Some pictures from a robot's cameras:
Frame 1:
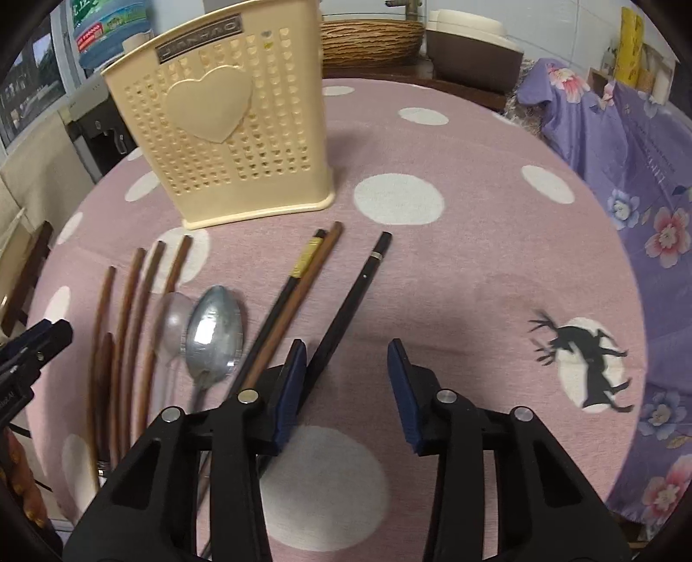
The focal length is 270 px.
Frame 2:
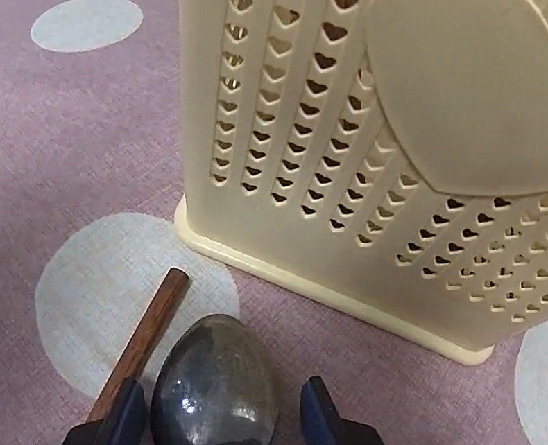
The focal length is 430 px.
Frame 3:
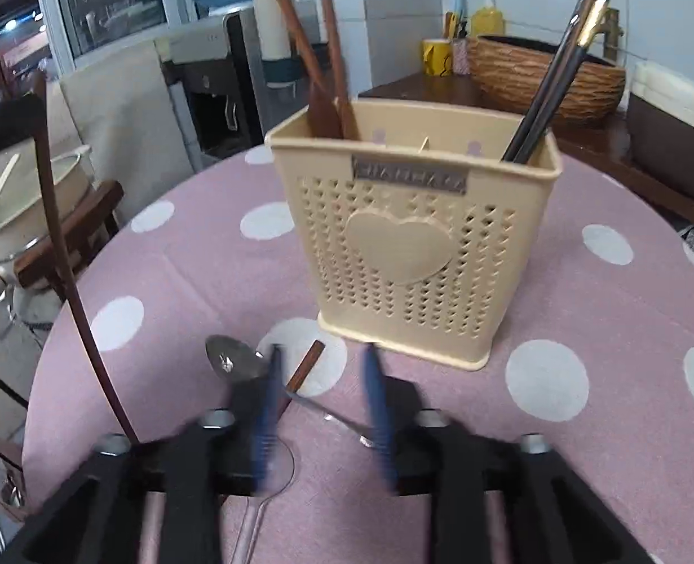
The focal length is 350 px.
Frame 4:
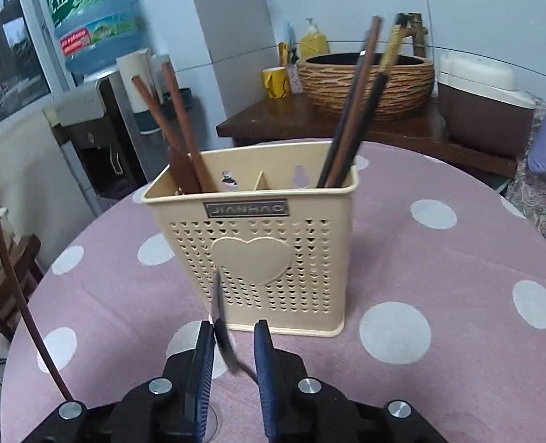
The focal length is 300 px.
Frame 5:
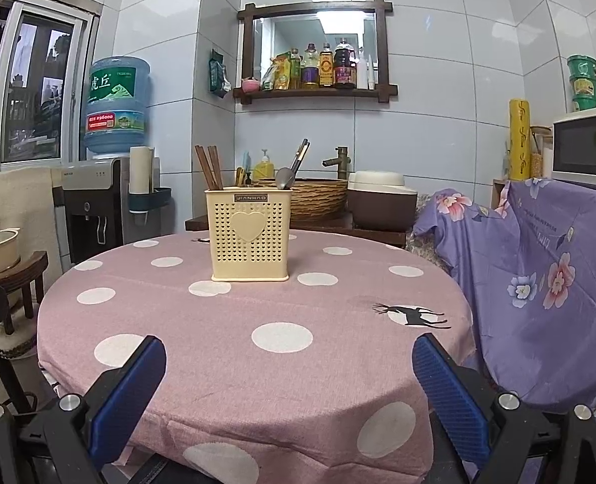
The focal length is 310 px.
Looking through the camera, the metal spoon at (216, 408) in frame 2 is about 3.9 inches away.
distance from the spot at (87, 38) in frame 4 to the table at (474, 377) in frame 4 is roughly 41.0 inches
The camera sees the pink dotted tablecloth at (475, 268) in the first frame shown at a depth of 6.3 inches.
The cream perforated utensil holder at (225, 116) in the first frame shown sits 4.9 inches from the camera.
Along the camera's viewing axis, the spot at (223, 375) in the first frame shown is 5.0 inches out.
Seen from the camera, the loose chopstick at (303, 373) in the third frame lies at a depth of 9.5 inches.
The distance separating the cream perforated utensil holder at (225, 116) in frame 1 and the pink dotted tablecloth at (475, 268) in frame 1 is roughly 7.3 inches.
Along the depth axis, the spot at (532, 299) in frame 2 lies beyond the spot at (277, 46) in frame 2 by 1.2 inches.
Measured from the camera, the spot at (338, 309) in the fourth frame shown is 9.4 inches away.
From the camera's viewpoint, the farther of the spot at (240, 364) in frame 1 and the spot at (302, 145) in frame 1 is the spot at (302, 145) in frame 1.
